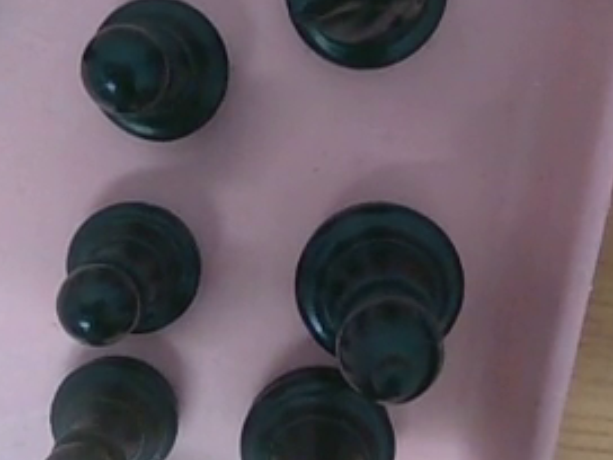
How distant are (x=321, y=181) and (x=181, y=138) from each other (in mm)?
17

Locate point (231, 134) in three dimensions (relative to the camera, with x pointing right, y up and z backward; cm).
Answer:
(-0.9, 1.1, -10.5)

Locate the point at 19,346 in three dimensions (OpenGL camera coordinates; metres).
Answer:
(-0.036, -0.015, -0.111)

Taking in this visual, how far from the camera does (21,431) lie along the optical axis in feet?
0.371

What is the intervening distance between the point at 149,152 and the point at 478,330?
0.046 meters

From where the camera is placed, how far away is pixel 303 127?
10.5 centimetres

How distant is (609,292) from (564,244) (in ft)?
0.043

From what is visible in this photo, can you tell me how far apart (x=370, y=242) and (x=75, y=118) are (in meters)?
0.038

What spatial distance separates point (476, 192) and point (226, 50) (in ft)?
0.111

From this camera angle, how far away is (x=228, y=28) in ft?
0.339

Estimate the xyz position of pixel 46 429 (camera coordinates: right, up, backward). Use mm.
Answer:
(-34, -26, -113)

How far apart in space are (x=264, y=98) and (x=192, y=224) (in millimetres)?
17

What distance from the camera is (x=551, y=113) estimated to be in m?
0.103

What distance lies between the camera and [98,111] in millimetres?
106

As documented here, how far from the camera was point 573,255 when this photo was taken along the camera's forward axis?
0.102 m

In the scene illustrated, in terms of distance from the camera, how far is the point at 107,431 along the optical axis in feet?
0.326

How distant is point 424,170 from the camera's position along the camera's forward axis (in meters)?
0.106

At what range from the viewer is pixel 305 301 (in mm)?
104
